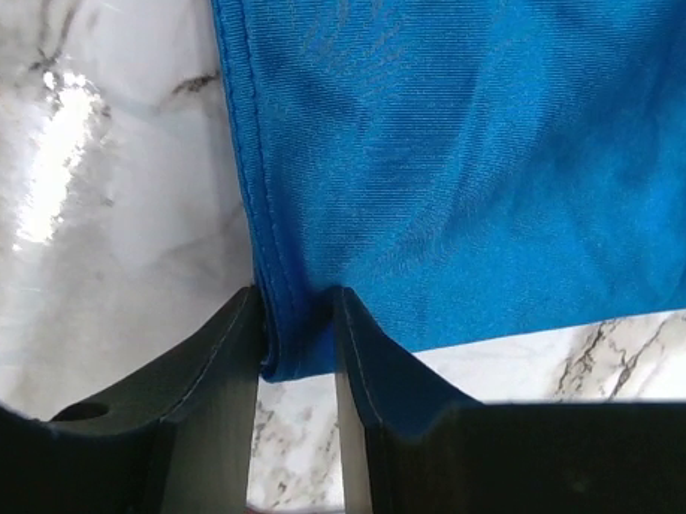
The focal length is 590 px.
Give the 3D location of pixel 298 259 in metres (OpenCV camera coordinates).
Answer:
(-0.011, 0.000, 0.146)

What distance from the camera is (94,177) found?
0.128 meters

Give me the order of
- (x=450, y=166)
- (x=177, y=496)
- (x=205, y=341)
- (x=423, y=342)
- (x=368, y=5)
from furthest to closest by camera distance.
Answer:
(x=423, y=342), (x=450, y=166), (x=368, y=5), (x=205, y=341), (x=177, y=496)

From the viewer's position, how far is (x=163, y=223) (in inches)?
5.39

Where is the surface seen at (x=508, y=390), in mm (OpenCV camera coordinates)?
(53, 43, 194)

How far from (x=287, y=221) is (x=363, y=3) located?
5.2 centimetres

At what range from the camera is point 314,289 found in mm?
151

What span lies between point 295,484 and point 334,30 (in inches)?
5.60

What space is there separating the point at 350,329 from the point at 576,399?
12.6 cm

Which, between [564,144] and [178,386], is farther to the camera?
[564,144]

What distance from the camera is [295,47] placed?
0.122 meters

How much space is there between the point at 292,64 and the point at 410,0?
0.029 metres

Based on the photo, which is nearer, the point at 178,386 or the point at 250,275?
the point at 178,386

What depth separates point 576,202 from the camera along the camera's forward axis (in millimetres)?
160

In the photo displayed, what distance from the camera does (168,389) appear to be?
0.266ft

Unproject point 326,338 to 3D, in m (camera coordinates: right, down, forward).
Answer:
(-0.005, 0.022, 0.158)

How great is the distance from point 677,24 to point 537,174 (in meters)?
0.049

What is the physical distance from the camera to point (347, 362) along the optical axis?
0.095m

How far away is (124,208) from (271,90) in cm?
4.4

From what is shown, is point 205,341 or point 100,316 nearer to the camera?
point 205,341

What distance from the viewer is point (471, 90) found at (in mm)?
137

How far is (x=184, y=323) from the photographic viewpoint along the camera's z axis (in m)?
0.153

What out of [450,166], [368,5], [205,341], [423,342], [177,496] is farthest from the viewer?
[423,342]
